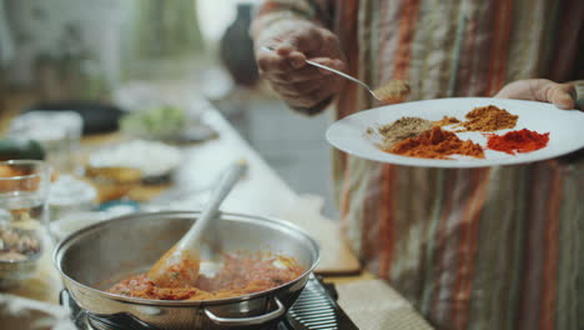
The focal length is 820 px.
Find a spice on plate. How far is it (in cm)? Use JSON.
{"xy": [437, 145], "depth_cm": 77.4}
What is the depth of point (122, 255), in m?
0.97
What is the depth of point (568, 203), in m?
1.09
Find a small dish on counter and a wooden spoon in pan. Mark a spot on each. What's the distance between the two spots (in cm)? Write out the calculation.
Small dish on counter: pixel (137, 160), depth ≈ 158.5 cm
Wooden spoon in pan: pixel (190, 241), depth ≈ 93.4 cm
Offset across the image ≈ 20.5 cm
Depth offset = 158.5 − 93.4 = 65.1 cm
Total distance = √(offset across the image² + depth offset²) = √(20.5² + 65.1²) = 68.3 cm
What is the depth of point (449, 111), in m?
0.81
